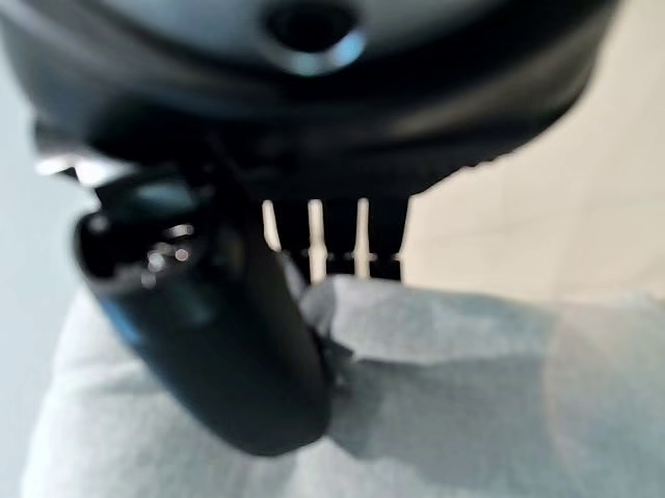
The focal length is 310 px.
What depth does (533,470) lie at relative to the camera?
10.8 centimetres

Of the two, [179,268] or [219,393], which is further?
[219,393]

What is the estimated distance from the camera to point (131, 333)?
7.0 cm

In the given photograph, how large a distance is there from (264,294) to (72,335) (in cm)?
10.6

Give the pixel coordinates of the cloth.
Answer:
(468,383)

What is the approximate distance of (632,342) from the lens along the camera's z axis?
0.130 m

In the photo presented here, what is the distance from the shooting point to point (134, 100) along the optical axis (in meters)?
0.051

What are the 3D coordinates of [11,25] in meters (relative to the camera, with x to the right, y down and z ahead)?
(-0.048, -0.035, 0.045)

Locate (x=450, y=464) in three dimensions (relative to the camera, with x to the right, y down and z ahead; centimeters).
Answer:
(4.1, 7.2, 11.0)

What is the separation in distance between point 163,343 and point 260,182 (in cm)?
4.3

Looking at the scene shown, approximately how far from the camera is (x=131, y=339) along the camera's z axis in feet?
0.234

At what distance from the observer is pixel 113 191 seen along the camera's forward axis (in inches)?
2.48

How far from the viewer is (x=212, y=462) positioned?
0.381ft

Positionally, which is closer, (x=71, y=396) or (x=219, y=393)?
(x=219, y=393)

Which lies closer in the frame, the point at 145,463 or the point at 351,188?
the point at 351,188

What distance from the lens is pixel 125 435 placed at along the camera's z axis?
0.116 m
